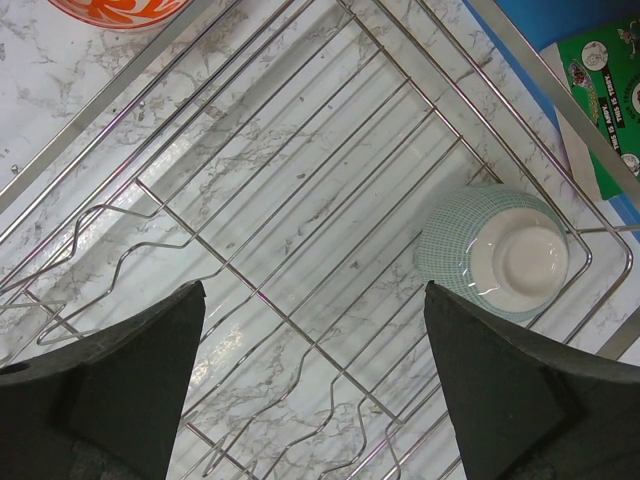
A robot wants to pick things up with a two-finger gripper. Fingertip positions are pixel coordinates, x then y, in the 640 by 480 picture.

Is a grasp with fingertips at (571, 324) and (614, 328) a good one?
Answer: No

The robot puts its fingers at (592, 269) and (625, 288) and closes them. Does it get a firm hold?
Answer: Yes

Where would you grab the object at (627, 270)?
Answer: [[600, 228], [621, 323]]

